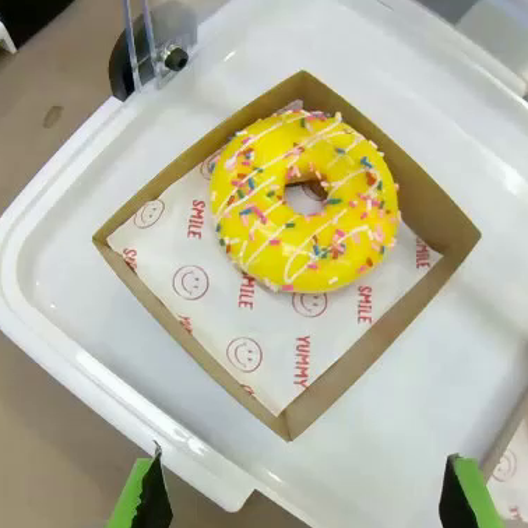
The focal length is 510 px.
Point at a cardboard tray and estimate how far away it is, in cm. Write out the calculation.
Position in the image: (430, 213)
Endpoints: (191, 147), (389, 345)
Span in the image = sqrt((389 - 191)^2 + (345 - 147)^2) = 280 px
True span ≈ 13.5 cm
Depth = focal length * true span / span in the image = 510 * 13.5 / 280 = 24.6 cm
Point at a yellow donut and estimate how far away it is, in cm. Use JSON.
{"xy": [295, 252], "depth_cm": 22.3}
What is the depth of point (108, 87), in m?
0.265
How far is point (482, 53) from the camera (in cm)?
28.1
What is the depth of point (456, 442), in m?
0.252
